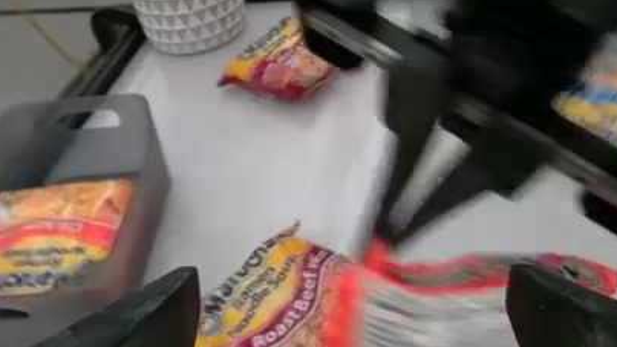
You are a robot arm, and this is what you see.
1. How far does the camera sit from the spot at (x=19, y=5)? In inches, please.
120.6 inches from the camera.
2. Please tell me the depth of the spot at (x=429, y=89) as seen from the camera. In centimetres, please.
Depth: 18.8 centimetres.
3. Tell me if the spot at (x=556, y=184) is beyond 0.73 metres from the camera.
No.
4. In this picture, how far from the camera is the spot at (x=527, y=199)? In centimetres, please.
It's about 39.0 centimetres away.
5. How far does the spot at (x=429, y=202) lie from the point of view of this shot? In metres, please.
0.192 metres from the camera.
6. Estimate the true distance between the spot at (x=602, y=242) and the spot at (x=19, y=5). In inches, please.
About 138.2 inches apart.
